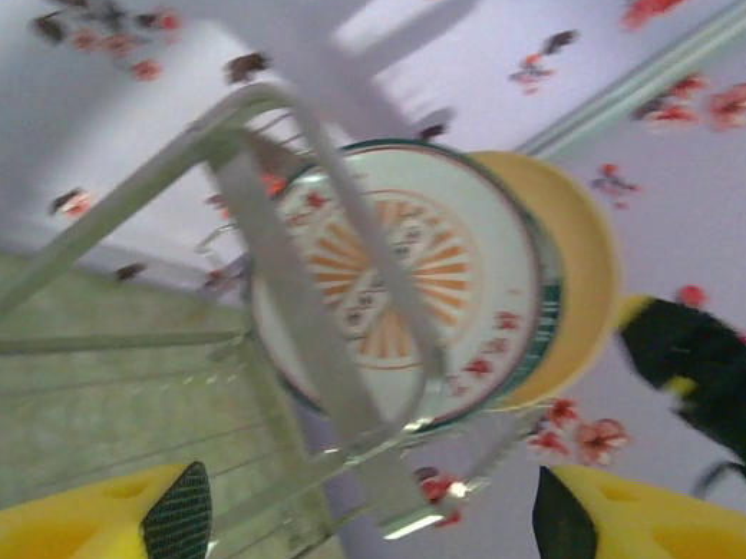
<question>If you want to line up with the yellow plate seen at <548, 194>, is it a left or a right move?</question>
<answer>From what I can see, right.</answer>
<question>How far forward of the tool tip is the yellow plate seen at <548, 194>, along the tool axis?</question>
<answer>About 32.8 cm.</answer>
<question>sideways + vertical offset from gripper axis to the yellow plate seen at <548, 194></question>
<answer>Move 12.8 cm right and 7.5 cm down.</answer>
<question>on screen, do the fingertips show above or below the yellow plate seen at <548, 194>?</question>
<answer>The fingertips appear below the yellow plate seen at <548, 194> in the picture.</answer>
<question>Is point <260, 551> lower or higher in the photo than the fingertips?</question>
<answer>In the photo, point <260, 551> appears lower than the fingertips.</answer>
